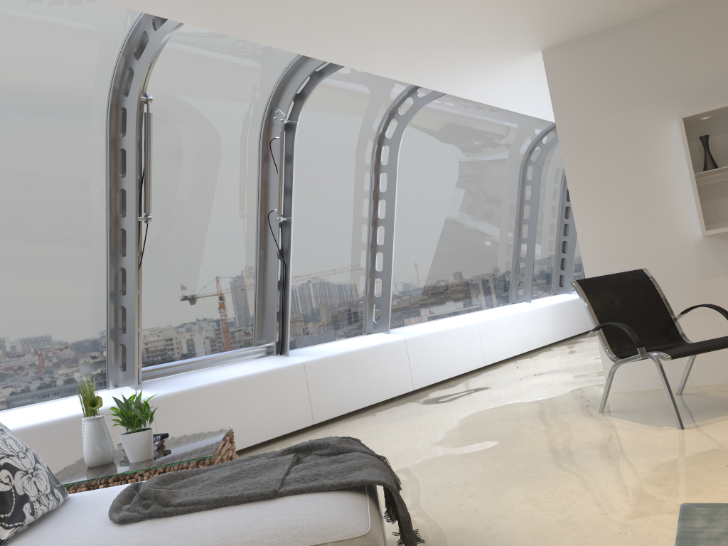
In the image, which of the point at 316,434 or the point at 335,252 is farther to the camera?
the point at 335,252

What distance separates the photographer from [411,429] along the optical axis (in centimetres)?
502

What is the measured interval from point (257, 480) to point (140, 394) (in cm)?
150

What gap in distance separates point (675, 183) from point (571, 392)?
1.92 metres

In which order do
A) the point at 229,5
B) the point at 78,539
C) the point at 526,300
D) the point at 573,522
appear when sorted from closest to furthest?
the point at 78,539
the point at 573,522
the point at 229,5
the point at 526,300

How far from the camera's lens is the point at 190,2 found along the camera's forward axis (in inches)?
143

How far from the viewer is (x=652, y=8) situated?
4834mm

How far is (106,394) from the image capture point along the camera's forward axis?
4.64 meters

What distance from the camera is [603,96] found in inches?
201

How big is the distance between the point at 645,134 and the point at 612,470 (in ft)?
9.60

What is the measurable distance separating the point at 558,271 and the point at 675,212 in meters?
6.21

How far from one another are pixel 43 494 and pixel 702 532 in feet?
7.65

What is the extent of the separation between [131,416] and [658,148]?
423cm

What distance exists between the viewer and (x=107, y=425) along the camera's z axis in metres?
4.37

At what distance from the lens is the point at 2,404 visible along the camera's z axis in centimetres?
437

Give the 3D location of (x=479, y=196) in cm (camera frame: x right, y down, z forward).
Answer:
(161, -107, 881)

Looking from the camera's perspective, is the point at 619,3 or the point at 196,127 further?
the point at 196,127

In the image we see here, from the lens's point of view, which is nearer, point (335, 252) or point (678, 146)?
point (678, 146)

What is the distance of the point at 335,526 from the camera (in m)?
1.68

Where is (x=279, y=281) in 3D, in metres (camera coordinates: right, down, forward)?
(-0.80, 0.08, 5.94)

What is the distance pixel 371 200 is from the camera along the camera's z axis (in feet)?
23.2

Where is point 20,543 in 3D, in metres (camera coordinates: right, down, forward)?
(-1.05, 0.83, 1.93)

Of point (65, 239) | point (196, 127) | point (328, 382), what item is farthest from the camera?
point (328, 382)
